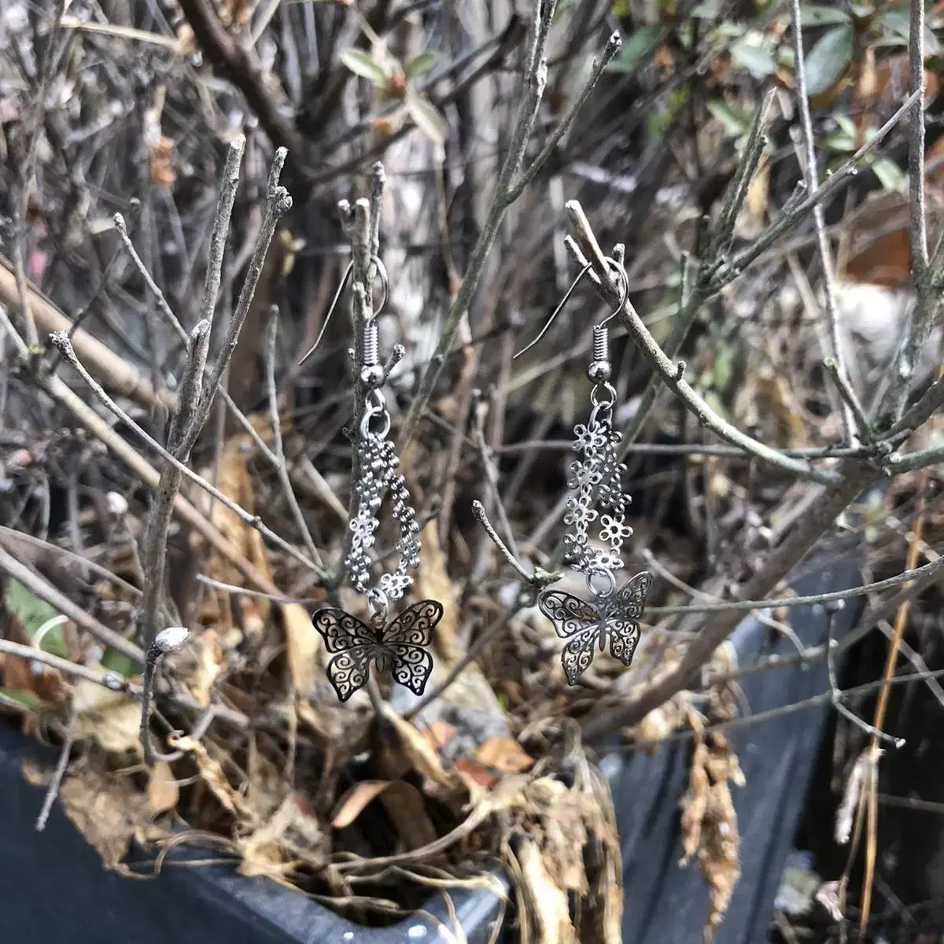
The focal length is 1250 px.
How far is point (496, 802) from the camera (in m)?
0.238
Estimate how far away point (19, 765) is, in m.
0.250
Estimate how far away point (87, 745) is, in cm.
24.9
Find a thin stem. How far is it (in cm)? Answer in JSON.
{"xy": [676, 367], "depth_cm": 18.5}
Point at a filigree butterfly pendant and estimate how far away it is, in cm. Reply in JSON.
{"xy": [378, 647], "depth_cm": 20.0}
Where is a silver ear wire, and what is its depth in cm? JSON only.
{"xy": [571, 291], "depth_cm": 17.9}
